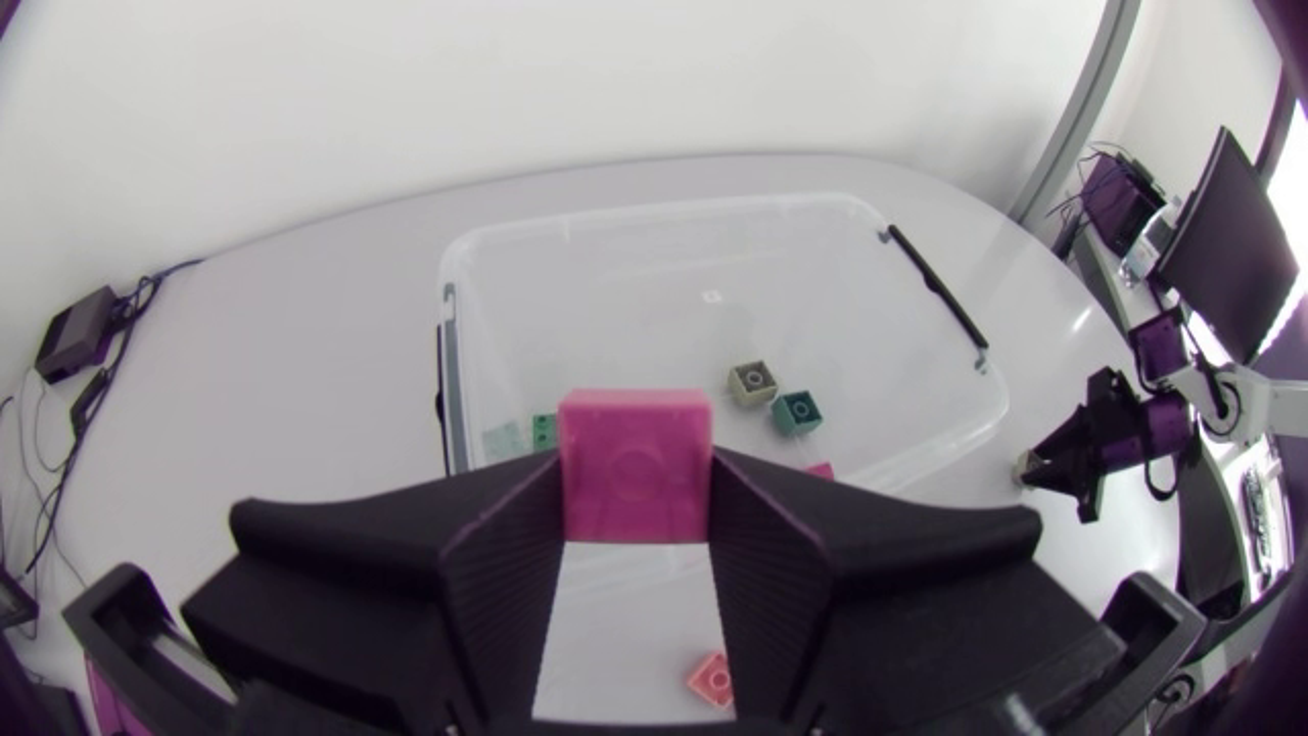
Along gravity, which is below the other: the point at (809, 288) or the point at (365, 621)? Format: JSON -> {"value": "point at (809, 288)"}
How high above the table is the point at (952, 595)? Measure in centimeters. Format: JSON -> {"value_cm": 29.1}
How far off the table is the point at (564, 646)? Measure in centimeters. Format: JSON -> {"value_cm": 0.0}
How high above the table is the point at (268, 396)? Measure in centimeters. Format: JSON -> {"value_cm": 0.0}
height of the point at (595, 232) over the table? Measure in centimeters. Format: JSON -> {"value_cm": 16.8}
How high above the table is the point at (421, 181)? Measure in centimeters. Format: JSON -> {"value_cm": 1.7}
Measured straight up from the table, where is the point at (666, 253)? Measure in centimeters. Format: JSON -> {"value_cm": 14.7}
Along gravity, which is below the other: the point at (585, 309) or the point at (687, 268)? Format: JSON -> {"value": "point at (585, 309)"}
